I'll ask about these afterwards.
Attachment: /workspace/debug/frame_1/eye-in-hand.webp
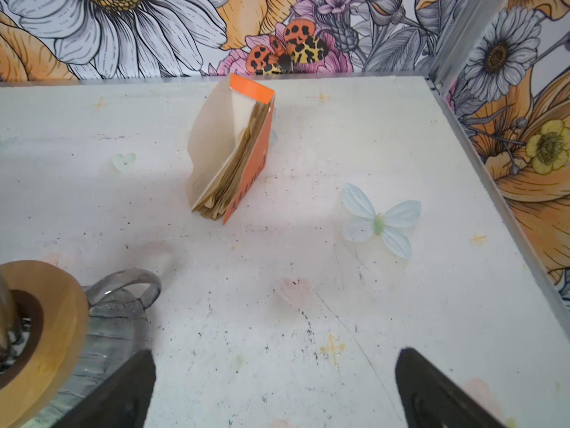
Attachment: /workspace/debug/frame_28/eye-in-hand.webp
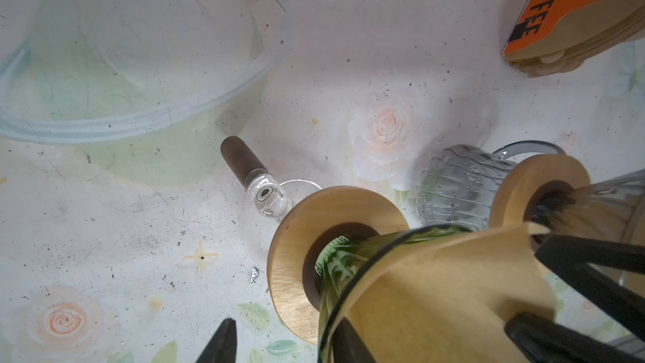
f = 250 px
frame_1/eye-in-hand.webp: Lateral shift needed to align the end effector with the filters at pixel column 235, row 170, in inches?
left 1.6
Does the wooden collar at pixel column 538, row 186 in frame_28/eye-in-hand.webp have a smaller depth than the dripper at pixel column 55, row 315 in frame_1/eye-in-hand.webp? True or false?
false
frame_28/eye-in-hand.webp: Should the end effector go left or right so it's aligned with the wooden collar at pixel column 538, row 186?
right
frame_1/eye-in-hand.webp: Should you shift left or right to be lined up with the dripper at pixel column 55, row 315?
left
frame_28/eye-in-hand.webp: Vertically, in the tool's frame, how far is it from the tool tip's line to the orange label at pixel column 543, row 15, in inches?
up 5.0
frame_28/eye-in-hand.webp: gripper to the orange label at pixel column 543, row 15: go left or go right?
right
